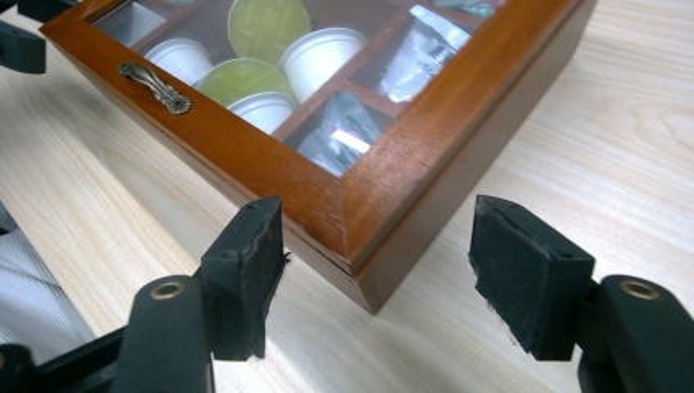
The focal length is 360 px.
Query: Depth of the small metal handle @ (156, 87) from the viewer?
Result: It's about 16.0cm away.
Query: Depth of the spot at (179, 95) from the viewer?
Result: It's about 15.6cm away.
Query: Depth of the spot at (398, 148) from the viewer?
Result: It's about 12.3cm away.
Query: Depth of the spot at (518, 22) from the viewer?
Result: It's about 14.7cm away.
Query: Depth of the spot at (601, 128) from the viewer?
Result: It's about 18.2cm away.
